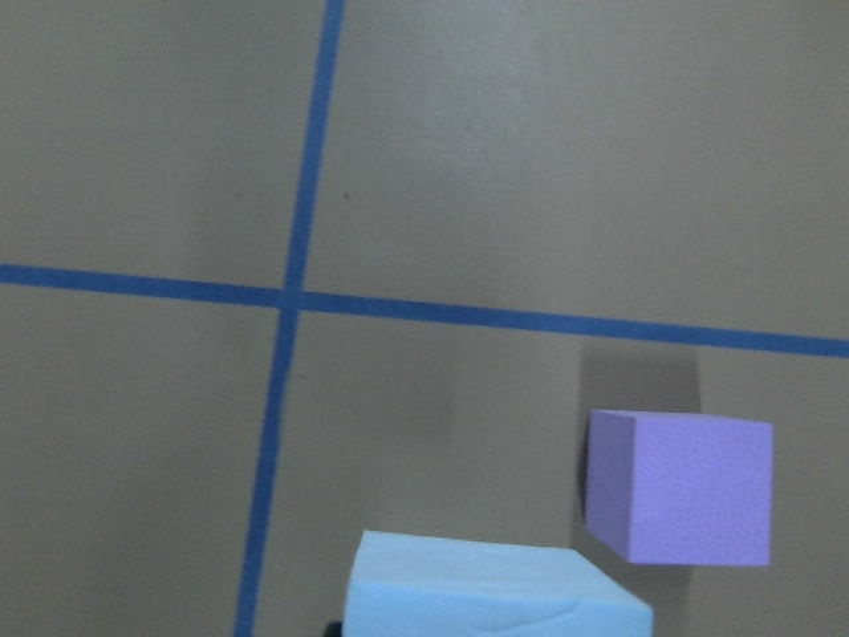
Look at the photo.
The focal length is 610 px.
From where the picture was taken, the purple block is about 272 mm away.
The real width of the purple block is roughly 84 mm.
